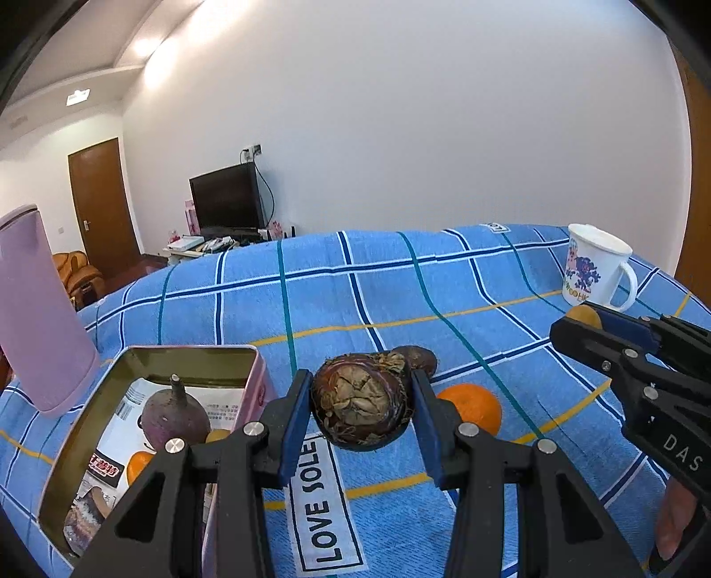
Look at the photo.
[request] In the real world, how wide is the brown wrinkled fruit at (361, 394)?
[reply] 4.0 cm wide.
